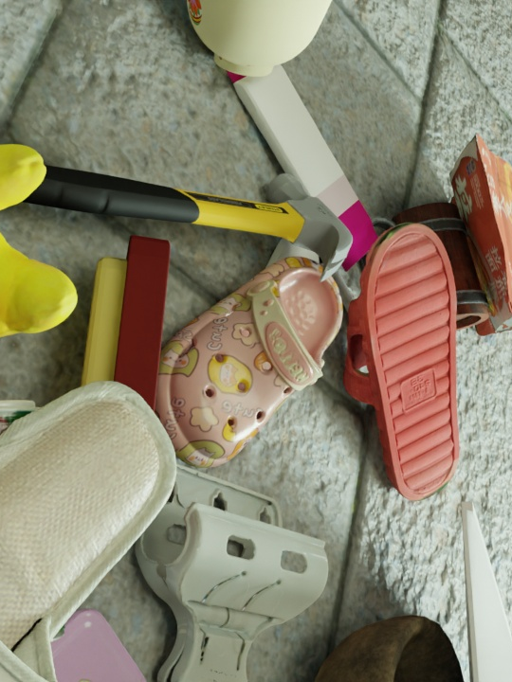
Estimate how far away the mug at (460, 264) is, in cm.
82.5
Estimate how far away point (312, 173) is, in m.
0.746
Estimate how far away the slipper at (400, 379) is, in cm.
75.6
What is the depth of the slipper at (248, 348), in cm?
61.3
